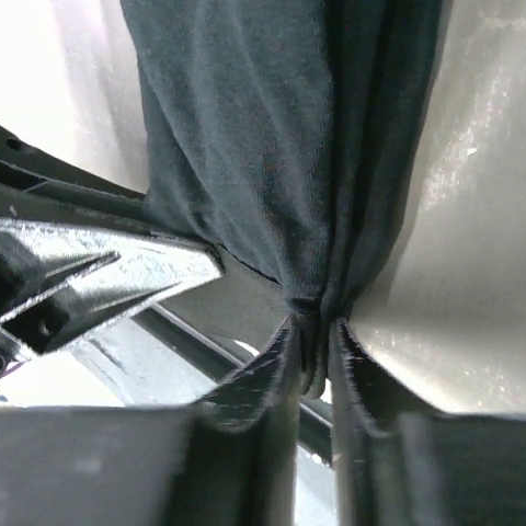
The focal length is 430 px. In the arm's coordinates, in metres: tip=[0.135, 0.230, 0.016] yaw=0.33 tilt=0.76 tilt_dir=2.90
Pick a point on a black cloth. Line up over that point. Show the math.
Black cloth: at (282, 104)
Spot straight below the gripper: (316, 324)
Offset right in the image ≈ -0.004 m
Offset up in the image ≈ 0.072 m
Image right, in the arm's axes = (cos(yaw), sin(yaw)) = (cos(0.33), sin(0.33)) = (0.946, 0.324)
Image up, in the arm's axes = (-sin(yaw), cos(yaw)) = (-0.324, 0.946)
Move = offset right × image right + offset up × image up = -0.004 × (0.946, 0.324) + 0.072 × (-0.324, 0.946) = (-0.027, 0.067) m
Goal = tip + move = (0.135, 0.230) + (-0.027, 0.067) = (0.108, 0.297) m
Distance to move = √((-0.027)² + 0.067²) = 0.072 m
Lined up before the move (within 0.02 m)? 0.072 ≥ 0.02, so no
